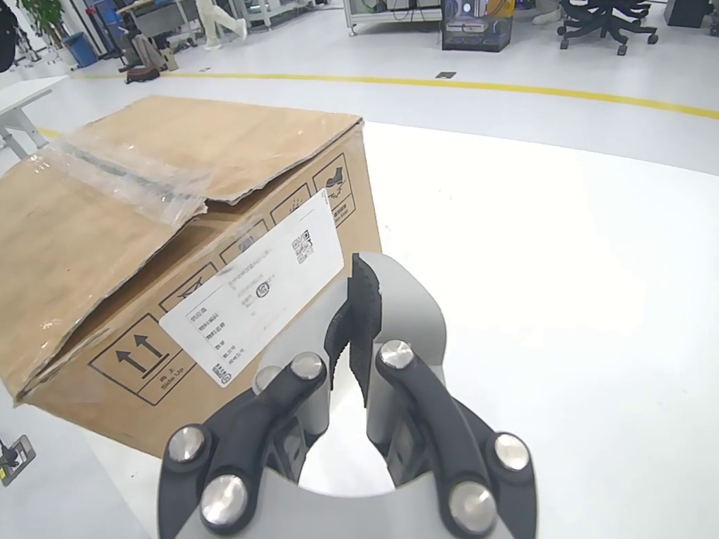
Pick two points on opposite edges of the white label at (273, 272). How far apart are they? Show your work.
Real size ≈ 12.7 cm
Edge pixels: (189, 356), (332, 215)
Size in the image = sqrt((332 - 189)^2 + (356 - 215)^2) = 201 px
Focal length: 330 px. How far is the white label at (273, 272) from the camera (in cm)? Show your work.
Distance from the camera = focal length * real size / size in the image = 330 * 12.7 / 201 = 20.9 cm
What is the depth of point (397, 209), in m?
0.417
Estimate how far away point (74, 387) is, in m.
0.139
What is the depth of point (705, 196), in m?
0.335
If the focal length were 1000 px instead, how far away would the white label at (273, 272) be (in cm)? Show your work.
Distance from the camera = focal length * real size / size in the image = 1000 * 12.7 / 201 = 63.2 cm
